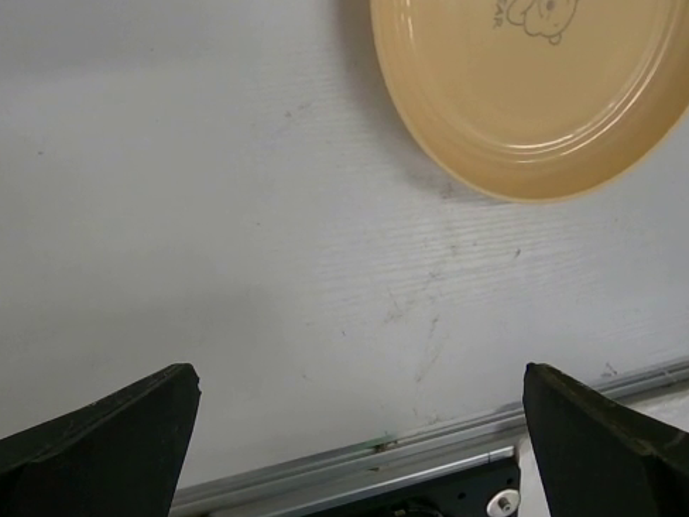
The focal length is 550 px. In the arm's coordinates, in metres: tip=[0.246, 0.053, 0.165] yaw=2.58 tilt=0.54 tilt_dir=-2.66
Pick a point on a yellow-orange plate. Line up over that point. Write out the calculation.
Yellow-orange plate: pixel (551, 68)
Where the gripper would land: (279, 227)
Offset right in the picture ≈ 0.147 m
Offset up in the picture ≈ 0.074 m
Picture right, in the arm's axes = (cos(yaw), sin(yaw)) = (cos(2.58), sin(2.58)) = (-0.846, 0.533)
Picture up, in the arm's axes = (-sin(yaw), cos(yaw)) = (-0.533, -0.846)
Move = offset right × picture right + offset up × picture up = 0.147 × (-0.846, 0.533) + 0.074 × (-0.533, -0.846) = (-0.164, 0.016) m
Goal = tip + move = (0.246, 0.053) + (-0.164, 0.016) = (0.082, 0.069) m
Distance to move = √((-0.164)² + 0.016²) = 0.165 m
Lined up before the move (within 0.02 m)? 0.165 ≥ 0.02, so no
